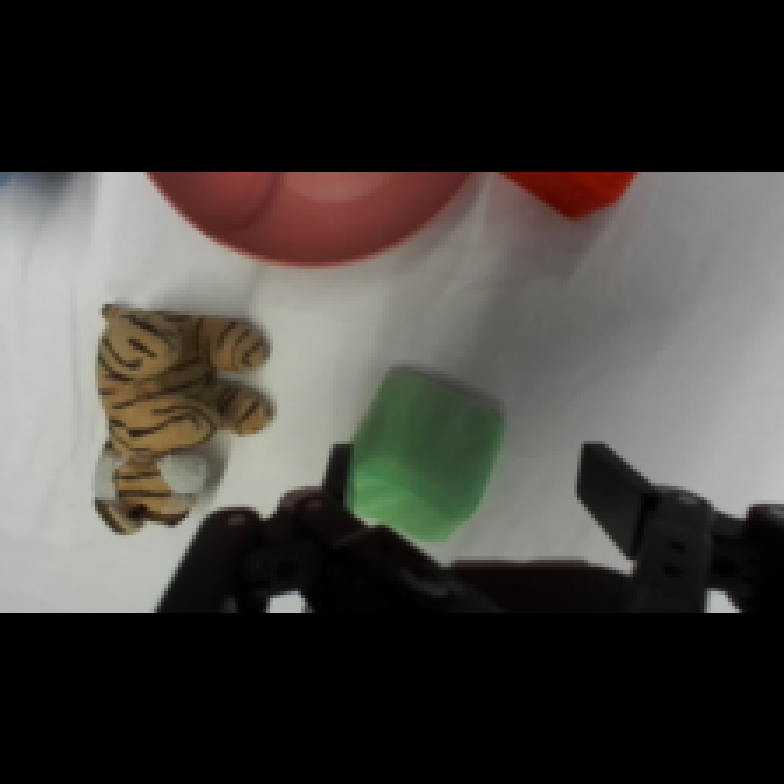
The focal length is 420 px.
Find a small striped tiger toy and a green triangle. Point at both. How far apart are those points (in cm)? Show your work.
Small striped tiger toy: pixel (166, 411), depth ≈ 21.9 cm
Green triangle: pixel (425, 453), depth ≈ 22.6 cm
Gap across the image ≈ 13.6 cm
Depth gap = 22.6 − 21.9 = 0.7 cm
Distance = √(gap across the image² + depth gap²) = √(13.6² + 0.7²) = 13.6 cm
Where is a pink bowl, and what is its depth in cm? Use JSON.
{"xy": [306, 211], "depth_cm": 23.7}
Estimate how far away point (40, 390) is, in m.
0.28
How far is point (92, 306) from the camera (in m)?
0.27
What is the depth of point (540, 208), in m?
0.24
